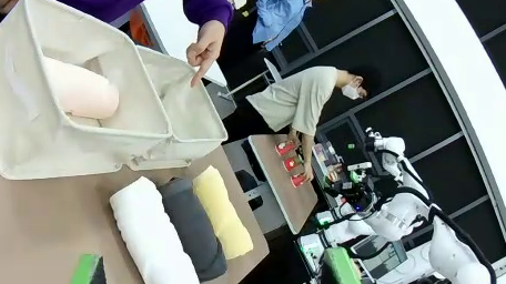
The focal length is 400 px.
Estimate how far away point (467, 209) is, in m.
3.649
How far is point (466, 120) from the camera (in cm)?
357.7
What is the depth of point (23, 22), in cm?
46.9
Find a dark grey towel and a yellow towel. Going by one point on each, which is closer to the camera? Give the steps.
Dark grey towel: pixel (185, 212), depth: about 75.4 cm
Yellow towel: pixel (208, 184), depth: about 91.9 cm
Comparison: 75.4 < 91.9
Closer: dark grey towel
